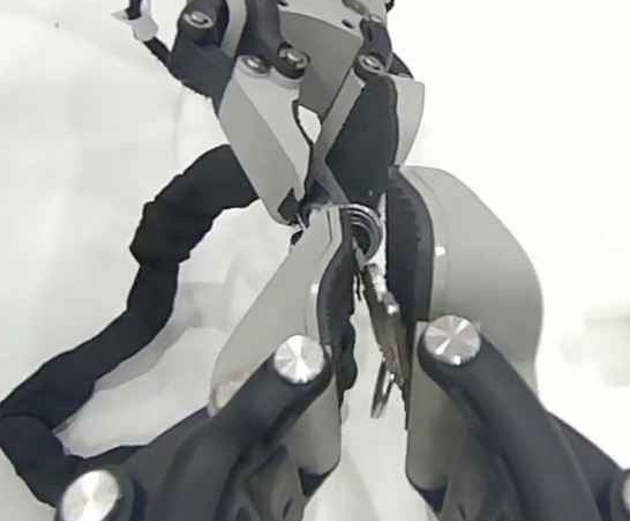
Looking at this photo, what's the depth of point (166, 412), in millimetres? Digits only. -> 301
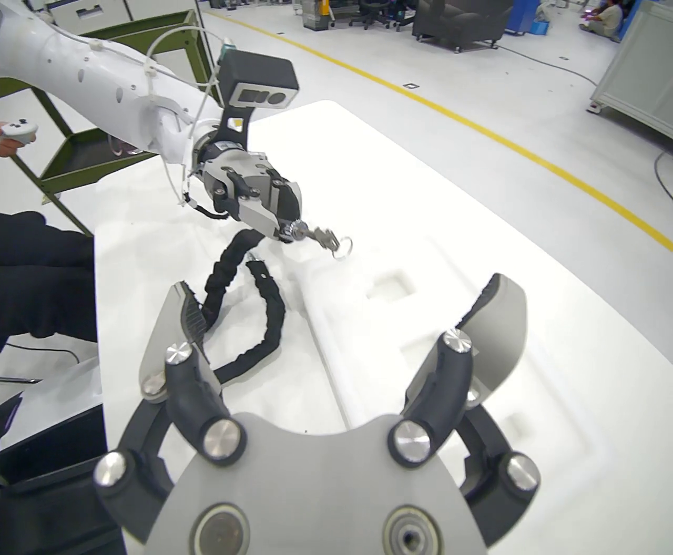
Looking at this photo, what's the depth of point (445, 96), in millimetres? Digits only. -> 2167
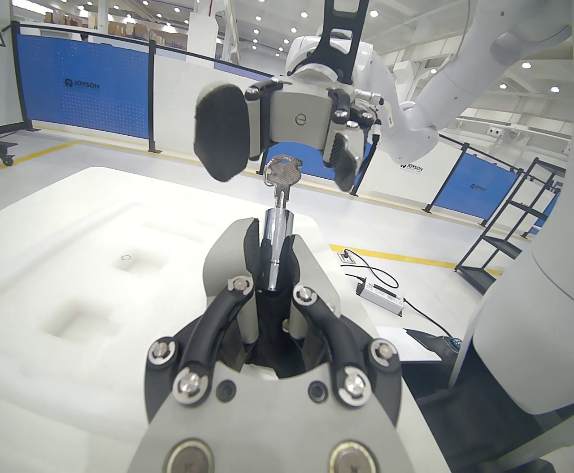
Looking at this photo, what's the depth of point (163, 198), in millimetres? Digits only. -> 471
